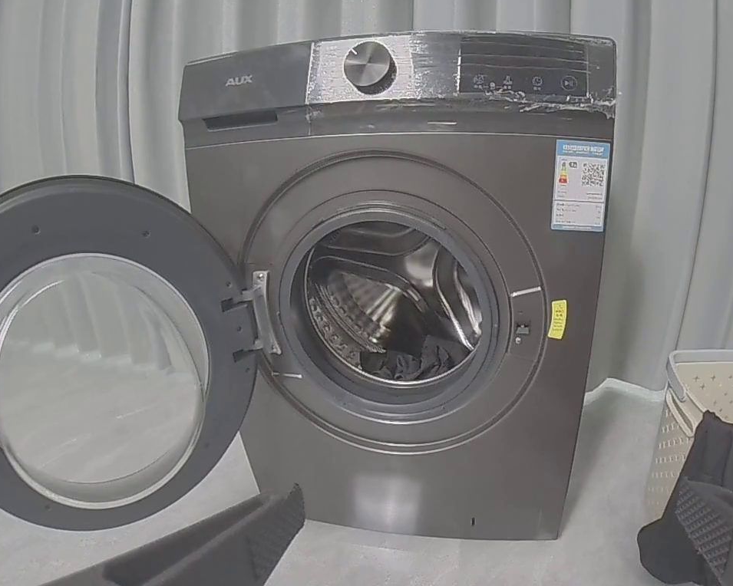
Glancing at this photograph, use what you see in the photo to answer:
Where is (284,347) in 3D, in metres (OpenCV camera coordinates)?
(-0.132, 0.086, 0.643)

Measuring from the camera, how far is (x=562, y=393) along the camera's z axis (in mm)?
516

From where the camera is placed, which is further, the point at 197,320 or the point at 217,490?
the point at 217,490

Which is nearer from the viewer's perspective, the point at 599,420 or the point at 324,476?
the point at 324,476

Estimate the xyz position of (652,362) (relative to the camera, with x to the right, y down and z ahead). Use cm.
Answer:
(84.5, 22.0, 97.9)

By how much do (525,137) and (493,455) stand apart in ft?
1.574

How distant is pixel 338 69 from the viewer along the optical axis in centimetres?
46.7

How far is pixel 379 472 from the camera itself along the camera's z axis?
26.16 inches

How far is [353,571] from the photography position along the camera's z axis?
665mm

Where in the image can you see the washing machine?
(407, 284)

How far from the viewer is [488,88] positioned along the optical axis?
413 millimetres

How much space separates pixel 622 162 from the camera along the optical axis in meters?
0.829

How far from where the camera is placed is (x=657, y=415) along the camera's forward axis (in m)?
0.907

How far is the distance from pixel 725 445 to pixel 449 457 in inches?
16.73

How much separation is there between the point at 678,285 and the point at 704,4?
0.784 metres

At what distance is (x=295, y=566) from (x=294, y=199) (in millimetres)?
659

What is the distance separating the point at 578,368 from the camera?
1.628 ft

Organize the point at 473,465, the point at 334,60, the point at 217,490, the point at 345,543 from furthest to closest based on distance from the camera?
1. the point at 217,490
2. the point at 345,543
3. the point at 473,465
4. the point at 334,60
